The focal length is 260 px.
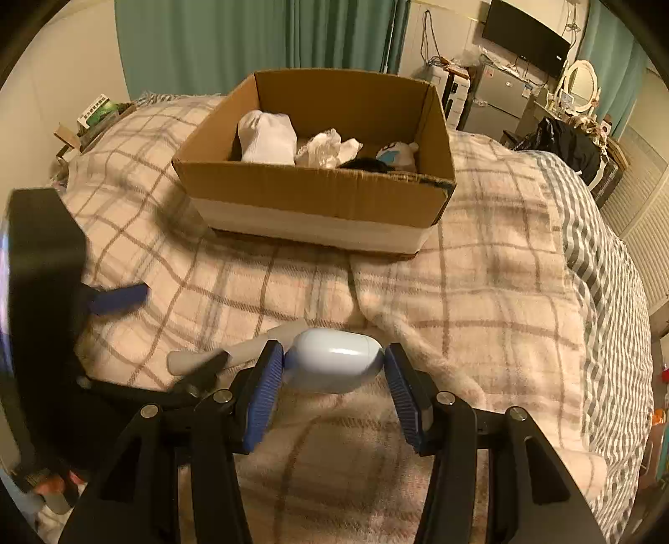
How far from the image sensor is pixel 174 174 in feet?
0.832

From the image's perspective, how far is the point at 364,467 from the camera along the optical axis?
10.2 centimetres

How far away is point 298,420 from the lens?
14.6 cm

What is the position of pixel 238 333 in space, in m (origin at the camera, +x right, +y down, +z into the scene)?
(-0.084, 0.046, 0.211)

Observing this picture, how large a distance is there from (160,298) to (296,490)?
0.201 meters

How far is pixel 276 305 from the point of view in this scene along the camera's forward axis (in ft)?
0.720

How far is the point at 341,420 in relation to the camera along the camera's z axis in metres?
0.130

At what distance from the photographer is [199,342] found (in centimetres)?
20.6

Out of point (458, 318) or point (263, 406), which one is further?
point (458, 318)

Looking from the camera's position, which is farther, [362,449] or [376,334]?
[376,334]

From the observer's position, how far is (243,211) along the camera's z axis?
20.3 cm

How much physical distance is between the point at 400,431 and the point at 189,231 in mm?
275

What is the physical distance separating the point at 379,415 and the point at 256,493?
82 millimetres

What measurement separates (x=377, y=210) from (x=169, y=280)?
202mm

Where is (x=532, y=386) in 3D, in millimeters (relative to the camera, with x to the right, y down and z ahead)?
(130, 69, 121)

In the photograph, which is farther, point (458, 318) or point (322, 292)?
point (322, 292)

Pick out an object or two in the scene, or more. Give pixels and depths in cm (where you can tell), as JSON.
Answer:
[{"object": "cardboard box", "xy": [317, 193], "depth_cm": 17.1}, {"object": "pale blue earbud case", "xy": [334, 357], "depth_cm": 11.6}, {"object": "plaid blanket", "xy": [501, 301], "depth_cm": 16.9}, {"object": "TV", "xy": [524, 40]}]

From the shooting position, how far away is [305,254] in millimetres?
244
